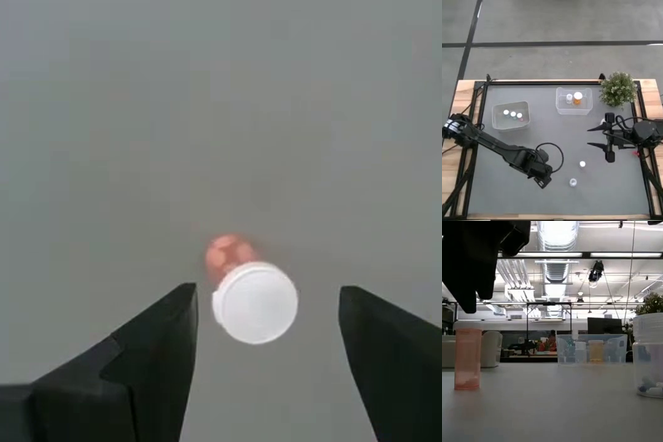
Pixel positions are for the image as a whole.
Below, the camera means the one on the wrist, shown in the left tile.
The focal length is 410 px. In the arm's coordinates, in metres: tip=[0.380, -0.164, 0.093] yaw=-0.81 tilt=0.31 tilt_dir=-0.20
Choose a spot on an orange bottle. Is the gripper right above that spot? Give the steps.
Orange bottle: at (250, 294)
Spot straight below the gripper: (248, 278)
Error right in the image ≈ 0.001 m
Error up in the image ≈ -0.005 m
Image right, in the arm's axes = (cos(yaw), sin(yaw)) = (cos(-0.81), sin(-0.81)) = (0.689, -0.724)
Image up, in the arm's axes = (-sin(yaw), cos(yaw)) = (0.724, 0.689)
Move = error right × image right + error up × image up = 0.001 × (0.689, -0.724) + (-0.005) × (0.724, 0.689) = (-0.003, -0.004) m
New position = tip + move = (0.380, -0.164) + (-0.003, -0.004) = (0.377, -0.168) m
Distance to move = √((-0.003)² + (-0.004)²) = 0.005 m
Lined up (within 0.02 m)? 0.005 < 0.02, so yes
